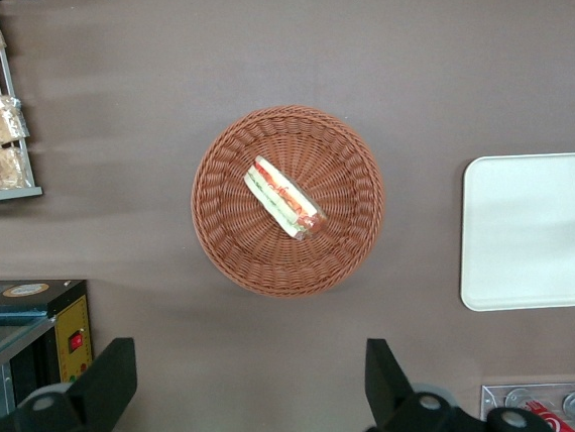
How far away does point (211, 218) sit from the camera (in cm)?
58.2

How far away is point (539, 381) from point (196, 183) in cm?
67.4

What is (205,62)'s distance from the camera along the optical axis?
58.8 centimetres

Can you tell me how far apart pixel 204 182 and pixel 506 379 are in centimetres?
61.5

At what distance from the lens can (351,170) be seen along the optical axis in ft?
1.93

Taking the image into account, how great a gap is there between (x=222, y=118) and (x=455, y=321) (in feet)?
1.67

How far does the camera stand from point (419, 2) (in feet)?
1.92

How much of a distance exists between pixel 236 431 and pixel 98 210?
1.452ft

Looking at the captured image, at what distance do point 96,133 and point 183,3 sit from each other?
234 millimetres

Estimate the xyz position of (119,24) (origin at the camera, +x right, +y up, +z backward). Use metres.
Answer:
(-0.249, 0.283, -0.575)

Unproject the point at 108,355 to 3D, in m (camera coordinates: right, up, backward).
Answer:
(-0.058, -0.046, -0.126)

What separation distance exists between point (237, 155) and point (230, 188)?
0.05 meters

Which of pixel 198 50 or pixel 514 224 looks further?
pixel 514 224

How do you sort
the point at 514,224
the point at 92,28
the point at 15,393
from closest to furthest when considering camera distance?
the point at 15,393
the point at 92,28
the point at 514,224

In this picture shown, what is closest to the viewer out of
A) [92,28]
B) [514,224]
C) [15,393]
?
[15,393]

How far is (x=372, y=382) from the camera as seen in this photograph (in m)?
0.13

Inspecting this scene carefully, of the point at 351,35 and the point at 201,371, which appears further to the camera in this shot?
the point at 201,371

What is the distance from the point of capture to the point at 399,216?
63.3 centimetres

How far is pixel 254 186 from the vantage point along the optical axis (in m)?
0.57

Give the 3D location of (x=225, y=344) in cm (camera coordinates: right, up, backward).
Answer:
(-10.5, -21.6, -65.4)

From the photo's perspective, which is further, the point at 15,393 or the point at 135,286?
the point at 135,286

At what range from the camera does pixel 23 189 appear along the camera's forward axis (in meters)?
0.56

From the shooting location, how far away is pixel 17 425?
89 millimetres
